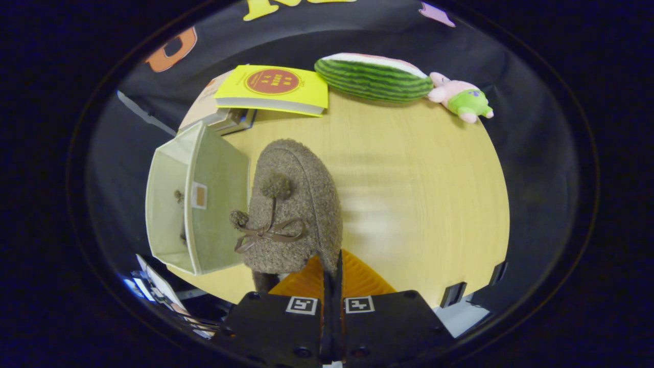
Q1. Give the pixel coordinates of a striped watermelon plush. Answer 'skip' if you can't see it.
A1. (372, 76)

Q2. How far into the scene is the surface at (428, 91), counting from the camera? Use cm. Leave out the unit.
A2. 28.5

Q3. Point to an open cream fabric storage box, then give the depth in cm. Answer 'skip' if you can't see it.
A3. (196, 199), 17.1 cm

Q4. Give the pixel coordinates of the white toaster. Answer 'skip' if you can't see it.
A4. skip

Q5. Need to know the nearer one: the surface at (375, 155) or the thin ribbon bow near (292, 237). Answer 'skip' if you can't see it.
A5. thin ribbon bow near (292, 237)

